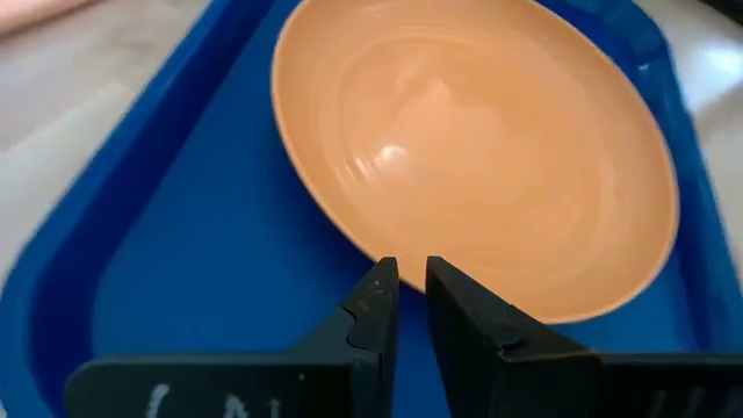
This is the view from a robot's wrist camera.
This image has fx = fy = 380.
I need to line up with the plate at x=476, y=144. How far sideways? Give it in cm. Digits only. Count right as positive. -> 5.8
Along the line the hand is pointing, how far ahead of the fingertips does the plate at x=476, y=144 lie? Give it in cm. Digits only. -> 15.7
What vertical jog, in the end effector's frame, puts the fingertips in line with the plate at x=476, y=144? Give it in cm. Digits only. Use signs: + is down. -> -1.3
